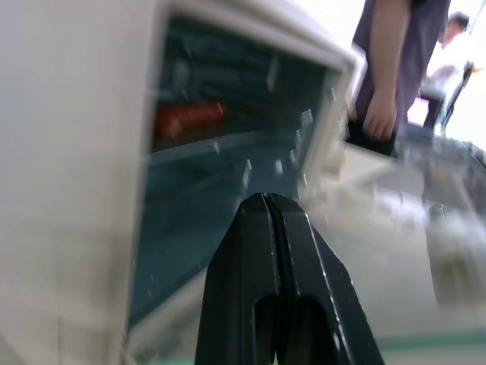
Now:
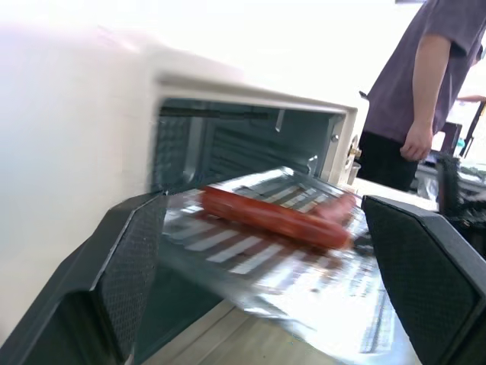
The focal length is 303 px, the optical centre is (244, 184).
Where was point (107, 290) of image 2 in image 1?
on the gripper
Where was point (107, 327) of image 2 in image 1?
on the gripper
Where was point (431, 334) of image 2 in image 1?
on the gripper
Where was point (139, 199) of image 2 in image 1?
on the gripper
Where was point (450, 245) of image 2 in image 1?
on the gripper
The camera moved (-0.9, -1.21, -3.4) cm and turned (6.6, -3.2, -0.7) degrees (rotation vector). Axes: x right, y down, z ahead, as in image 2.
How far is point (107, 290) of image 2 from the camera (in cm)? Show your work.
In image 1: it moves with the camera, so can't triangulate
Depth by eye ≈ 6.0 cm
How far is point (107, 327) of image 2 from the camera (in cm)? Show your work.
In image 1: it moves with the camera, so can't triangulate
Depth by eye ≈ 6.1 cm
